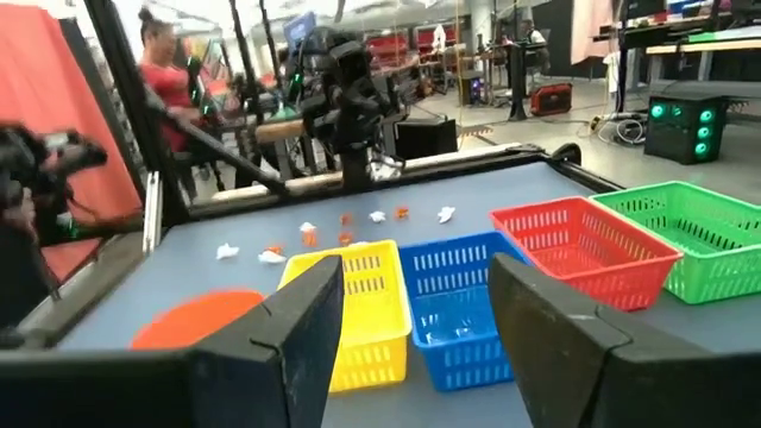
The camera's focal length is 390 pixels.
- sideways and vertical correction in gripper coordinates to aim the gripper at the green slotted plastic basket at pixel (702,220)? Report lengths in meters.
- Go 0.334 m to the right and 0.094 m down.
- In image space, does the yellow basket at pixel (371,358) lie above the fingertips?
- No.
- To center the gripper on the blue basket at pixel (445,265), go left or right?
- That's right.
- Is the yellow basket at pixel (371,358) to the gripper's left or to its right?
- Easy: left.
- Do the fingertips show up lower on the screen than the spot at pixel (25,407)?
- No.
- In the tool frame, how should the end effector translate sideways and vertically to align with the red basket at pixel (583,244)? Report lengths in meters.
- In gripper coordinates, pointing the fingers straight at the red basket at pixel (583,244) calls for a shift of 0.218 m to the right and 0.127 m down.
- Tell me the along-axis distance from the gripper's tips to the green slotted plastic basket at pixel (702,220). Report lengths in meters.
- 0.285 m or so.
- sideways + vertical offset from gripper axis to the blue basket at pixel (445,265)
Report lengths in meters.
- The in-plane displacement from the gripper axis to the blue basket at pixel (445,265) amounts to 0.057 m to the right and 0.133 m down.
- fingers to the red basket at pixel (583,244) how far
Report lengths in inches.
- About 15.3 in straight-line.
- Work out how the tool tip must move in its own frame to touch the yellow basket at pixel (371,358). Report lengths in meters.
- In the end effector's own frame, reaching the yellow basket at pixel (371,358) takes a move of 0.016 m to the left, 0.141 m down and 0.131 m forward.
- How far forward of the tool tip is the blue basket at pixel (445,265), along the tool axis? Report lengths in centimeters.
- 25.7 cm along the approach axis.
